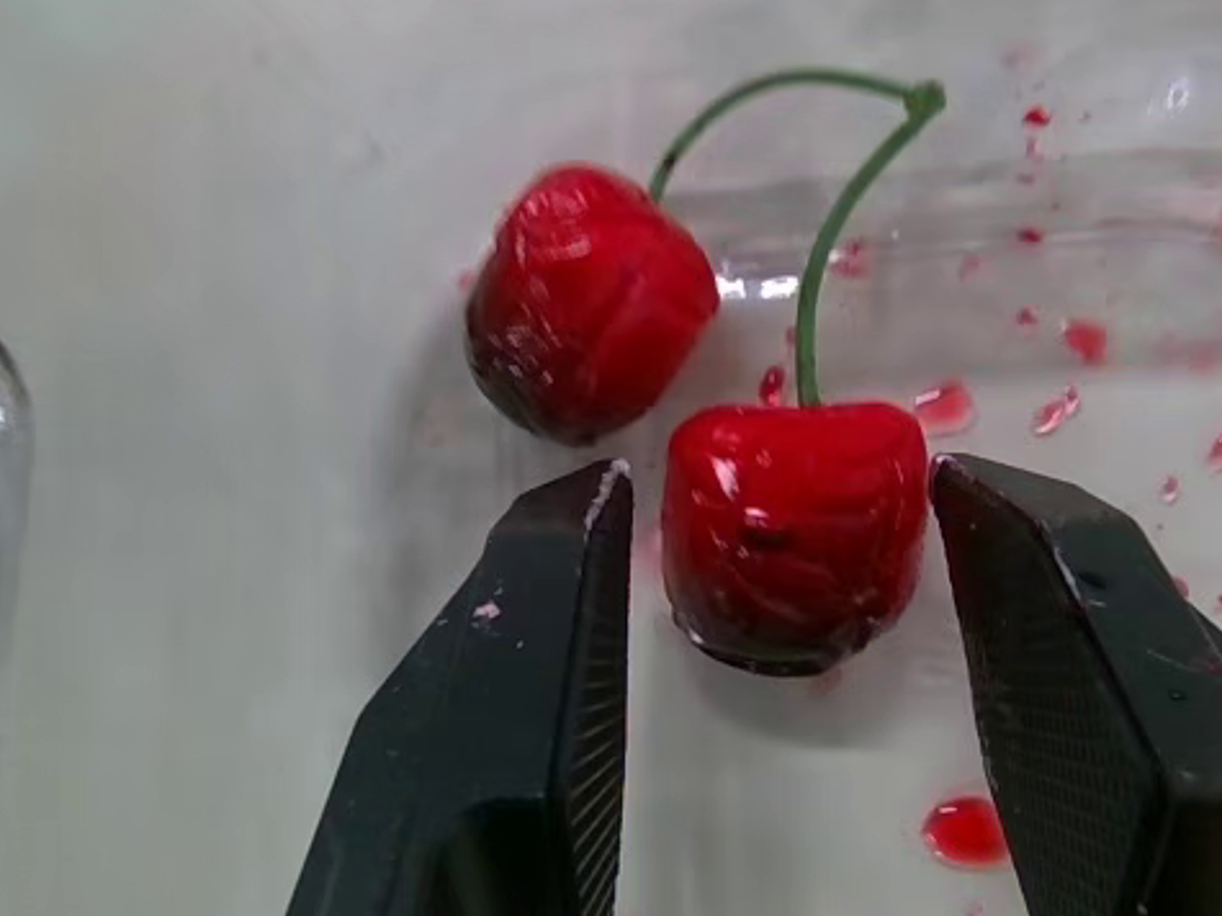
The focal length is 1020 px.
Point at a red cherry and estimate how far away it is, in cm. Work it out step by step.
Location: (595, 292)
Endpoints: (510, 415), (652, 201)
Size in pixels = √((652 − 510)² + (415 − 201)²) = 257 px
Real size ≈ 2.9 cm
Depth = focal length × real size ÷ size in pixels = 1020 × 2.9 ÷ 257 = 11.5 cm
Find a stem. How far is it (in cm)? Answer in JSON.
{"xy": [927, 99], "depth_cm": 13.1}
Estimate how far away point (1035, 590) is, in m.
0.077
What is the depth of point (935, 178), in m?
0.129
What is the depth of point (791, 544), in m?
0.098
